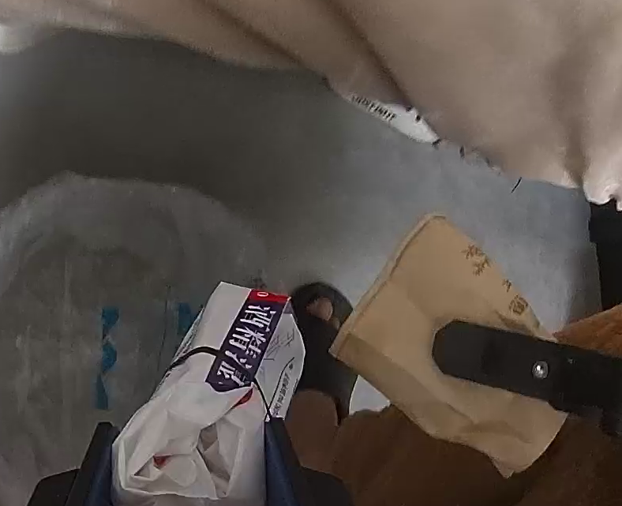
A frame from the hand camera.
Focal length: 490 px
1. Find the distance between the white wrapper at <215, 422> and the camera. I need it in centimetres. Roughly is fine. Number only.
10
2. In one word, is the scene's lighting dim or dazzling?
Dim
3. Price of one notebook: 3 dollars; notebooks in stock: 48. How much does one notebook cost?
One notebook costs 3 dollars.
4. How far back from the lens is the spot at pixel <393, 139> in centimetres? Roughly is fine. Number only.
72
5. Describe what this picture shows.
A gripper's dark jaws hold a crumpled white packet with purple and red printing, near a brown paper packet, a person's sandaled foot and draped beige fabric over a grey floor.
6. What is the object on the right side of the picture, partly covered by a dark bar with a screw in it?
It is a tan paper packet with small printed markings.
